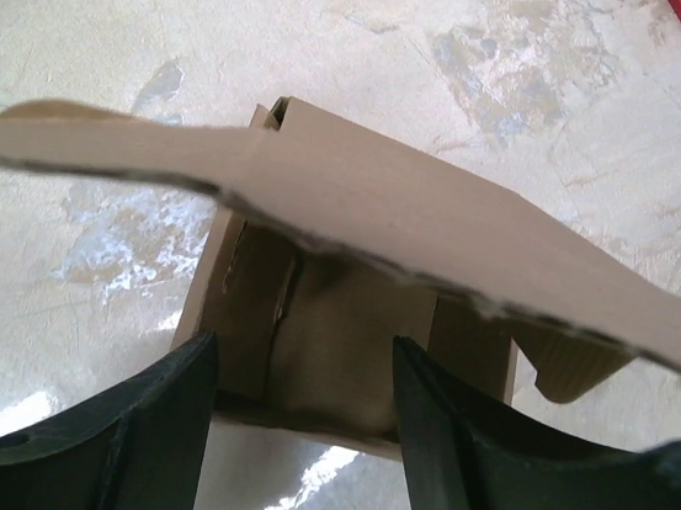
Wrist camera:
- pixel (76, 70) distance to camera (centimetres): 21.9
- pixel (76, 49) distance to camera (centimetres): 22.2
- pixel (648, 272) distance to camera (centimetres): 29.3
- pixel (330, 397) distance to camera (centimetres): 21.0
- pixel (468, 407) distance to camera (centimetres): 9.0
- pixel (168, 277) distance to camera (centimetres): 20.6
